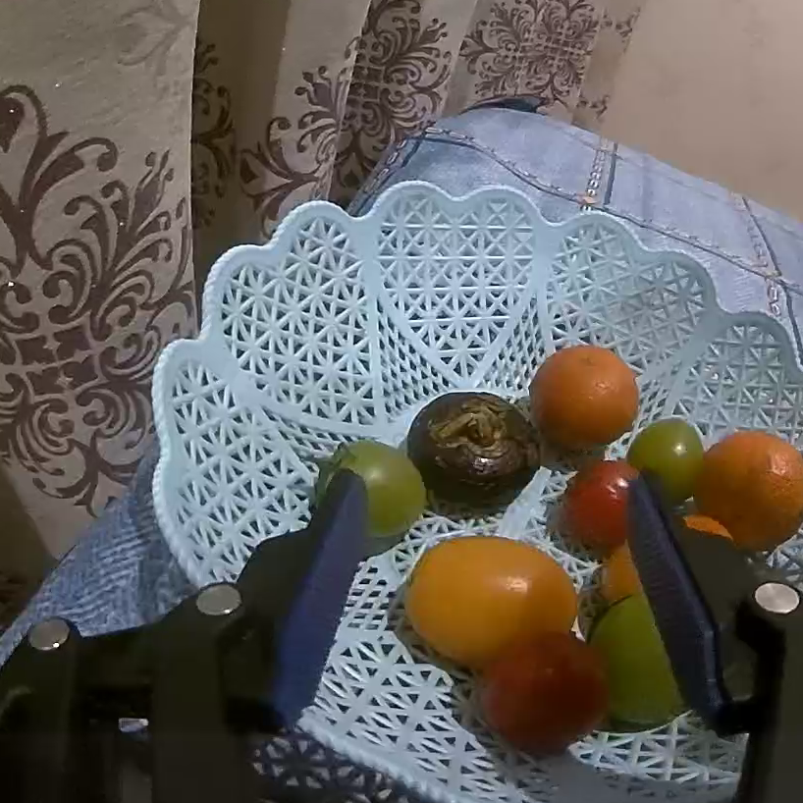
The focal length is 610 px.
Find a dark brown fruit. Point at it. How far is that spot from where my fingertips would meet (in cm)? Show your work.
Where the fingertips would meet: pixel (492, 491), depth ≈ 13.1 cm
Dark brown fruit: pixel (470, 448), depth ≈ 17.8 cm
Forward = object depth − fingertip depth = 17.8 − 13.1 = 4.7 cm
Right of the fingertips ≈ -0.7 cm
Down from the fingertips ≈ -0.1 cm
Straight-line distance = √(forward² + right² + down²) = √(4.7² + (-0.7)² + (-0.1)²) = 4.8 cm
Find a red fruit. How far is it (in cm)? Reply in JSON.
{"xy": [544, 691], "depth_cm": 11.0}
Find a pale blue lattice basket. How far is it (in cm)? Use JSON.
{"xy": [343, 298], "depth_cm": 20.8}
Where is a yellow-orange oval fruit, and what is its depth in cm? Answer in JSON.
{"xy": [492, 598], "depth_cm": 13.5}
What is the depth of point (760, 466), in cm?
16.6
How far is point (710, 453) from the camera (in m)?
0.181
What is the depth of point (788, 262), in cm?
40.7
